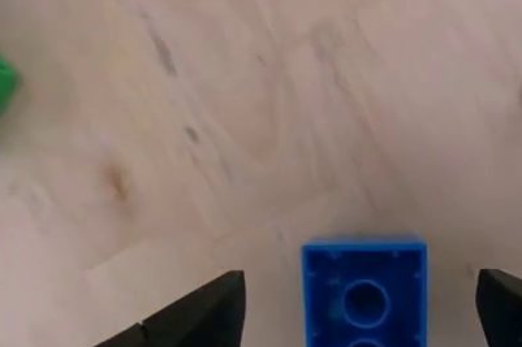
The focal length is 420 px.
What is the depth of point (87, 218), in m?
0.144
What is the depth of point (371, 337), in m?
0.108
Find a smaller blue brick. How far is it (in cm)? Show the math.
Pixel: (365, 274)
Edge pixels: (306, 341), (426, 341)
Apparent size = 426 - 306 = 120 px
Actual size ≈ 3.1 cm
Distance from the camera = focal length * actual size / apparent size = 420 * 3.1 / 120 = 10.8 cm
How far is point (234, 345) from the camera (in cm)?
9.5
